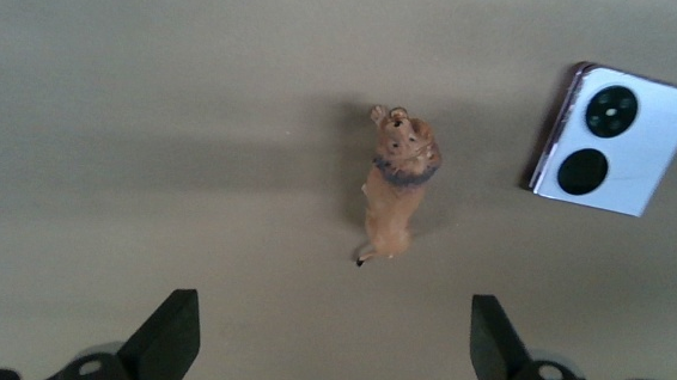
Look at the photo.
Operator: A hand sweeping in sideways from the right side of the frame would come level with which one first, the phone or the lion?
(1) the lion
(2) the phone
Robot: (2)
Operator: Is the right half of the image free of the phone?
(1) no
(2) yes
Robot: (1)
